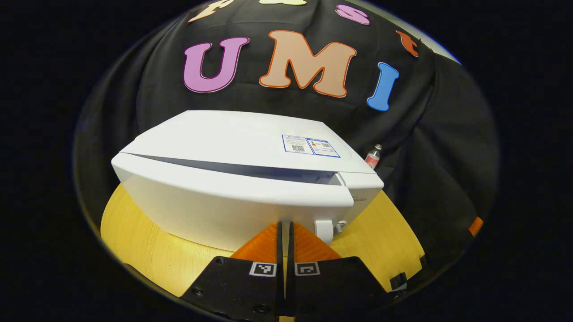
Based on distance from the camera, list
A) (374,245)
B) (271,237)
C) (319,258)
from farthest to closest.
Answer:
(374,245) → (271,237) → (319,258)

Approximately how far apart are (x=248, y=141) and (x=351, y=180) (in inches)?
6.22

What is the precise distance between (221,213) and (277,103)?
0.543 m

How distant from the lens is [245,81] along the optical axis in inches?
19.05

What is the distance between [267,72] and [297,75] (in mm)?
123

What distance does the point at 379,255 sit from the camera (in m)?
0.261

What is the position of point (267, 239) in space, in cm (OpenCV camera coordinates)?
(-1.7, 7.4, 10.6)

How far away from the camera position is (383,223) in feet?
1.257

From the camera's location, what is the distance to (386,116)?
24.56 inches

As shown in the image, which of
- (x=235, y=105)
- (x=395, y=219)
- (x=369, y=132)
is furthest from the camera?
(x=369, y=132)

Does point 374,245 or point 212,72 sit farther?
point 212,72

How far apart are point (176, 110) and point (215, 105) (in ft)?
0.758

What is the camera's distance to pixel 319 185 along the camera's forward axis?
0.494ft

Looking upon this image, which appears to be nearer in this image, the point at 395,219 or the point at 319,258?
the point at 319,258

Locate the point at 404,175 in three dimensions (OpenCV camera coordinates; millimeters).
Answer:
(852, 107, 775)

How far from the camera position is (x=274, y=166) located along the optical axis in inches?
6.44

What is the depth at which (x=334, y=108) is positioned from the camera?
58.8cm

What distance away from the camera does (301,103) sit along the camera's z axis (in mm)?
563

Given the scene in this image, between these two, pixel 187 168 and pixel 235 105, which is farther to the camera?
pixel 235 105

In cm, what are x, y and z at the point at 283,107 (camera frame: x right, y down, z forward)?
(-1.4, -26.8, 56.8)

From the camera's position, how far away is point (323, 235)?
141mm

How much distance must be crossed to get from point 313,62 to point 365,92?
297mm

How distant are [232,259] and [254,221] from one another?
8.1 cm
